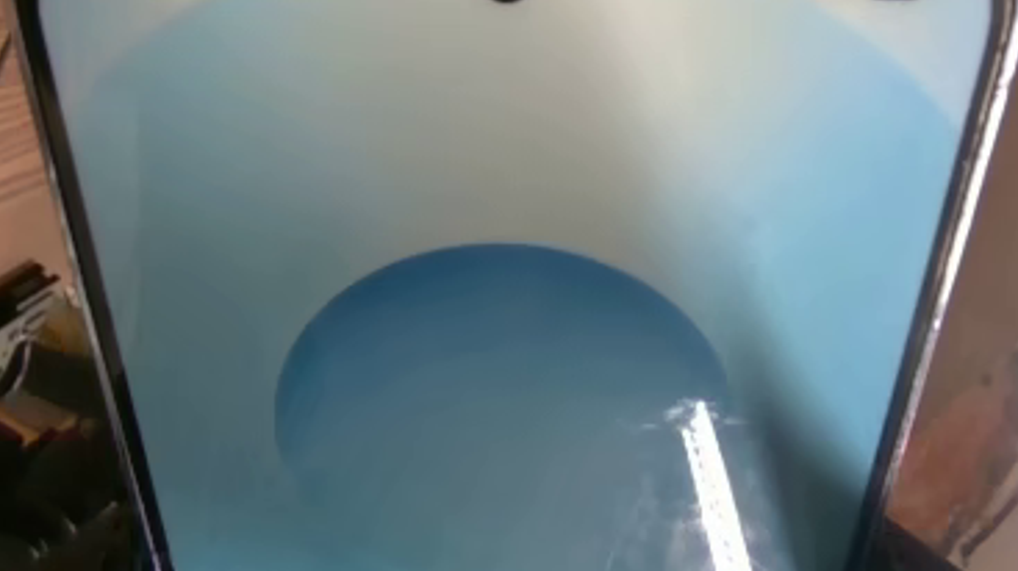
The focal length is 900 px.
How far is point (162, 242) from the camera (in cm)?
7.2
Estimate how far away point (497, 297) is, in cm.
7.4
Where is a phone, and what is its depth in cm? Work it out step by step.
Position in the image: (520, 148)
Opposite edges: (84, 303), (941, 303)
Size in the image = 941 - 84 = 857 px
Actual size ~ 7.1 cm
Distance from the camera = focal length * actual size / size in the image = 900 * 7.1 / 857 = 7.5 cm
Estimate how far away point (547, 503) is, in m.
0.08
